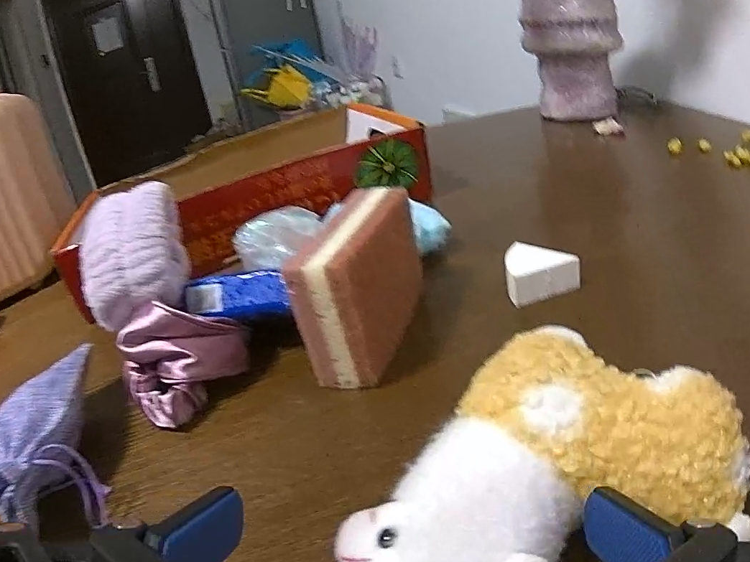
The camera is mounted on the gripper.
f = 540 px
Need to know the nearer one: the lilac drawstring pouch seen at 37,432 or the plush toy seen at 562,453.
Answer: plush toy
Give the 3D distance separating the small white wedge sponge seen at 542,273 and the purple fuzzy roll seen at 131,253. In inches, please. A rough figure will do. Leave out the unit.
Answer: 9
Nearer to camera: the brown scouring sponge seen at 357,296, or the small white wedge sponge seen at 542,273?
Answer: brown scouring sponge
